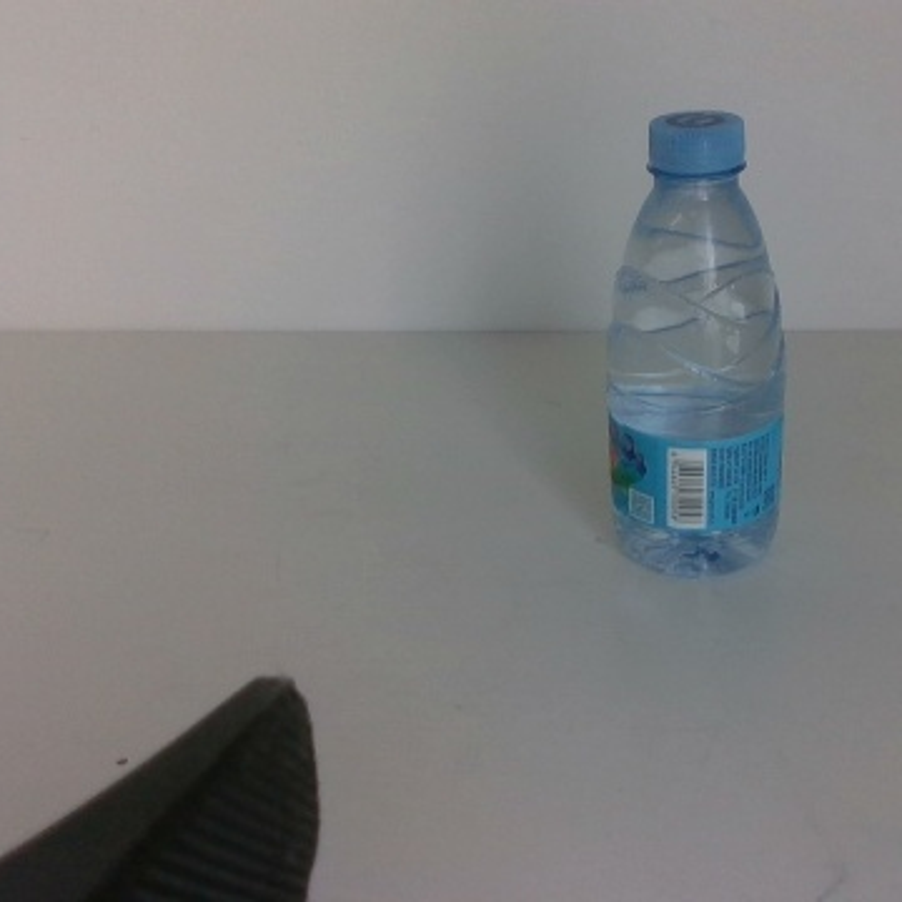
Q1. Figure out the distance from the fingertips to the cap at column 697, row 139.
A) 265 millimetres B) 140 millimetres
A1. A)

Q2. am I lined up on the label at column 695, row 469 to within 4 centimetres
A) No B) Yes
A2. A)

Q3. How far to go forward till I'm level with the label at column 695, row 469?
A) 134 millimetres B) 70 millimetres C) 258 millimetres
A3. C)

